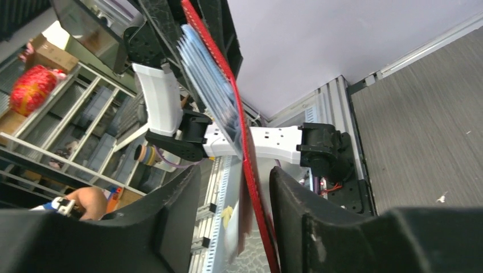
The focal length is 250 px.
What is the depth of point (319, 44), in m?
0.647
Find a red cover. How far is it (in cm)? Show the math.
Location: (36, 83)
Endpoints: (15, 111), (47, 69)
Apparent span = sqrt((47 - 15)^2 + (111 - 69)^2) = 53 px
Actual span ≈ 68.2 cm
Depth = focal length * actual span / apparent span = 250 * 68.2 / 53 = 321.7 cm
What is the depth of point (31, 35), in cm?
356.7
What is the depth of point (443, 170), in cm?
39.7
